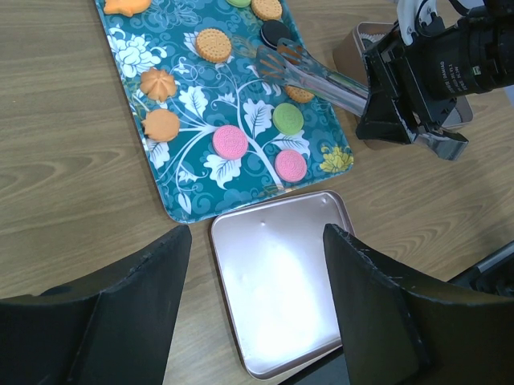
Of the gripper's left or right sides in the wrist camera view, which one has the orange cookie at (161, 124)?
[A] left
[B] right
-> A
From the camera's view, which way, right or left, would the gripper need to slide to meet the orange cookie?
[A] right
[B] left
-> B
